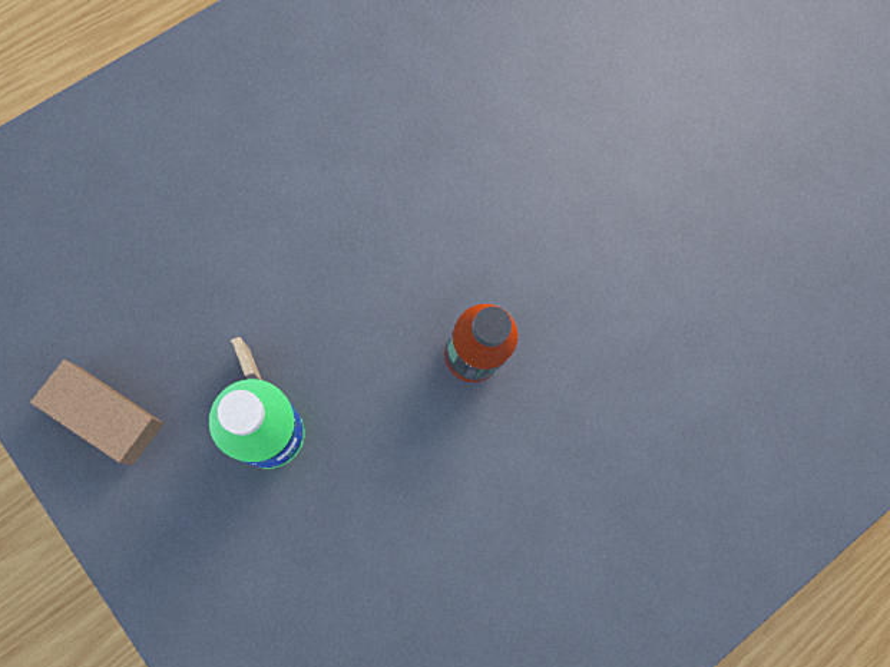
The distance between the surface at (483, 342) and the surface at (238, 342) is 20.8 cm.
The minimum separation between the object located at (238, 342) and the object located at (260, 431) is 1.4 cm.
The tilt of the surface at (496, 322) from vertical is 90 deg.
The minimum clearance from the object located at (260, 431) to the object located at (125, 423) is 6.3 cm.
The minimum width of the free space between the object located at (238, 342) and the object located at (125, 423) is 8.5 cm.
